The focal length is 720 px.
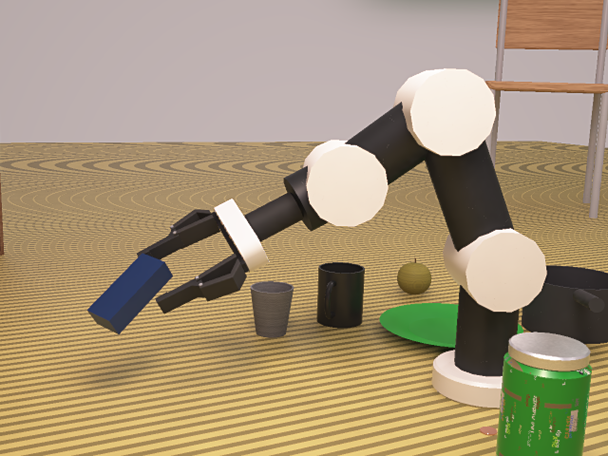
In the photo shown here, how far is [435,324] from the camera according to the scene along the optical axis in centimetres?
128.0

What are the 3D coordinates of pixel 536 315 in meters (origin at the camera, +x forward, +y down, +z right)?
(1.250, 0.152, 0.403)

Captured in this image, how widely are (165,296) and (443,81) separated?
43.3cm

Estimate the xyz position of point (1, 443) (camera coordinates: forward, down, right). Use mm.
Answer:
(823, 244, -343)

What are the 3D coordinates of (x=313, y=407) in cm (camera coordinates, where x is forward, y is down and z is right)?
(94.0, 23.3, 1.3)

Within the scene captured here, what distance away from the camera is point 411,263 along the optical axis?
1.474 m

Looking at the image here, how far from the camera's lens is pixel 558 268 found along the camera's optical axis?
1.357 m

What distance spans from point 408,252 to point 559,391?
1.172 m

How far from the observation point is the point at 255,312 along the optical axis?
3.934ft

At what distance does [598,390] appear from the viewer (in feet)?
3.341

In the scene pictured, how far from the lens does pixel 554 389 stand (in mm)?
712

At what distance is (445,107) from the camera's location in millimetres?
878

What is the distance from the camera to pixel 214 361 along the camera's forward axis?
1.087 meters

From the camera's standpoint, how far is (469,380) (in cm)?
95.2

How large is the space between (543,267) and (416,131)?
244mm

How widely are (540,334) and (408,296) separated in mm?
688

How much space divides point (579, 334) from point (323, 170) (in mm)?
578

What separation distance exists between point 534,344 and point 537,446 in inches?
4.03
